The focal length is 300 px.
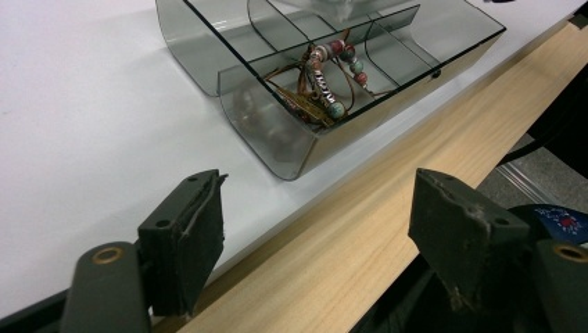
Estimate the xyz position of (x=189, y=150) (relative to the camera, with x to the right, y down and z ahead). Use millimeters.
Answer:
(-51, -8, 145)

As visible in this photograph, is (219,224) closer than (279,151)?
Yes

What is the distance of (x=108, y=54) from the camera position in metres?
0.166

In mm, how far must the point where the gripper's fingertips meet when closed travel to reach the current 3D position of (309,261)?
54

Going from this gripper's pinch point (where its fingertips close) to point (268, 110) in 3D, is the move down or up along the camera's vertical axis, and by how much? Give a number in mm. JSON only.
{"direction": "up", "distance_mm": 30}

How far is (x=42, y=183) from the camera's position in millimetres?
120

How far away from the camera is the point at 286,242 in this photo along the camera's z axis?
0.153 metres

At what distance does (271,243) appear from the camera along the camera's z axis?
15.0 centimetres

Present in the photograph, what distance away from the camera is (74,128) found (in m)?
0.137

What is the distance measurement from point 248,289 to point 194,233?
0.072 metres

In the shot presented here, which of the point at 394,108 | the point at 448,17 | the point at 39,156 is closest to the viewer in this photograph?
the point at 39,156

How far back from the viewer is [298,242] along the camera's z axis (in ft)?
0.507

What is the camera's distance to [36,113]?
0.136 m

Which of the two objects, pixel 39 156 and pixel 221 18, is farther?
pixel 221 18

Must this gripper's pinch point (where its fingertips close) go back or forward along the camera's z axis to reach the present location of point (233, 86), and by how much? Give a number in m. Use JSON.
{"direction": "forward", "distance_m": 0.023}

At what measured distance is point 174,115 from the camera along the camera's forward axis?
15.4 cm

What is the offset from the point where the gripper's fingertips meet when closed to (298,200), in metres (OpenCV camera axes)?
(-0.007, 0.009, 0.032)

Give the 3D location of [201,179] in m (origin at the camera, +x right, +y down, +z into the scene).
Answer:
(-0.028, 0.004, 0.090)

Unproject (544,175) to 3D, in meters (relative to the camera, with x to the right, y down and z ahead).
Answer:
(1.016, 0.035, 1.212)

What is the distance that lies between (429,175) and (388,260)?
97 mm

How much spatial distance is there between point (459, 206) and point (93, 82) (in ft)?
0.565

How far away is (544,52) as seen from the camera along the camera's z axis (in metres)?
0.348

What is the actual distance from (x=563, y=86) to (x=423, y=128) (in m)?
0.212

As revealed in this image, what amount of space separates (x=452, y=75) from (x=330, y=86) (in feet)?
0.295

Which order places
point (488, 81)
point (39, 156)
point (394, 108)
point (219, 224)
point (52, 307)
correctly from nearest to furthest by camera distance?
point (52, 307) < point (219, 224) < point (39, 156) < point (394, 108) < point (488, 81)

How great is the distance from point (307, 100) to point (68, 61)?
127 millimetres

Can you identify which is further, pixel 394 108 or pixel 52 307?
pixel 394 108
